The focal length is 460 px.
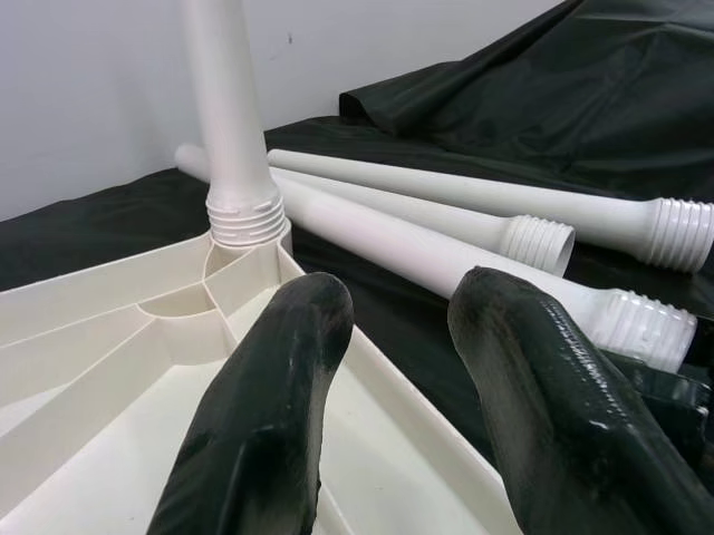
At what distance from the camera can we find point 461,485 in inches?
5.98

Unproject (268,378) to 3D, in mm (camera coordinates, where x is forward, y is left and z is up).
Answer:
(63, 13, -16)

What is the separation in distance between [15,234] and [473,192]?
1.206ft

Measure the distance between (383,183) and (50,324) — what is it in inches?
10.31

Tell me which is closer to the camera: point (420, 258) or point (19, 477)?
point (19, 477)

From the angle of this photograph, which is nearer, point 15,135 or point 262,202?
point 262,202

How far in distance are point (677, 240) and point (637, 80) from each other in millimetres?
278

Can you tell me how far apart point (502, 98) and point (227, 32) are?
0.402 metres

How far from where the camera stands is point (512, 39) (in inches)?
21.17

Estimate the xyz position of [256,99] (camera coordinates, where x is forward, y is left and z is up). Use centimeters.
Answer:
(23.8, 5.6, 8.9)

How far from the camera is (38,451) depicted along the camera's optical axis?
0.559ft

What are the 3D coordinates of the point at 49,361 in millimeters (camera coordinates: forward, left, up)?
(203, 142, -43)

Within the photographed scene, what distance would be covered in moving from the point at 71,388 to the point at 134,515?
0.201 feet

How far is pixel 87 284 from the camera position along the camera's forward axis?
22.8 cm

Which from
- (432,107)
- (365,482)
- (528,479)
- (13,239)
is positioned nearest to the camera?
(528,479)

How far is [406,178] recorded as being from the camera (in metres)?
0.384

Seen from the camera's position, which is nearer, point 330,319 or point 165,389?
point 330,319

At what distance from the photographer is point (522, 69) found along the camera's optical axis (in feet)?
1.759

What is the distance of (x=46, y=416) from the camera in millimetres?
175

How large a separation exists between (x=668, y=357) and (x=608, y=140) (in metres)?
0.333

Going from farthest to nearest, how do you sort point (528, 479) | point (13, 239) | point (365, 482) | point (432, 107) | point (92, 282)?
point (432, 107), point (13, 239), point (92, 282), point (365, 482), point (528, 479)

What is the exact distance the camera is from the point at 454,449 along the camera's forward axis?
0.156 meters

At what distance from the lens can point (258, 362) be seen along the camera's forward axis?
2.57 inches
